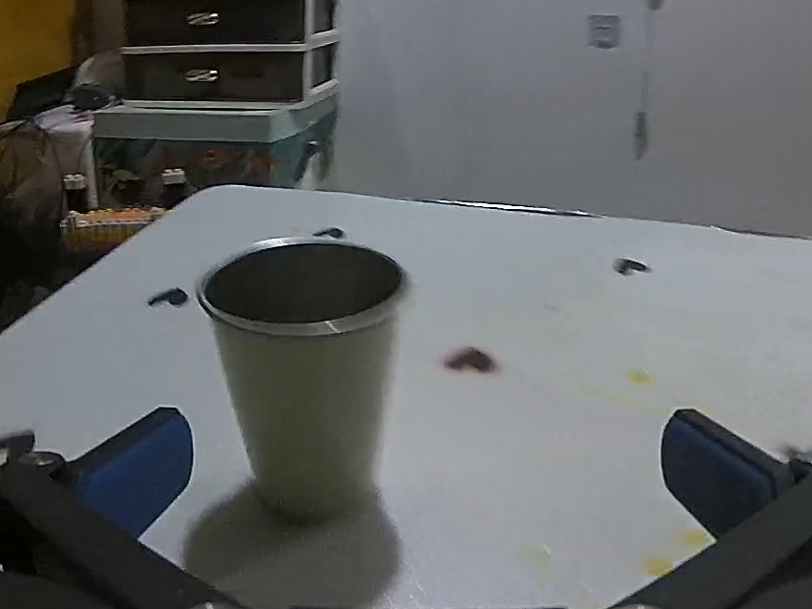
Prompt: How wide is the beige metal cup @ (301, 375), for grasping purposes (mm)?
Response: Around 66mm.

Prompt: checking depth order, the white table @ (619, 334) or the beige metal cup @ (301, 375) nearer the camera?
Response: The beige metal cup.

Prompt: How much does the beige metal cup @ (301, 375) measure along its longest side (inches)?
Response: Around 4.5in.

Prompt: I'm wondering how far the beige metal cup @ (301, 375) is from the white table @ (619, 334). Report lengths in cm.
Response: Around 25.8cm.

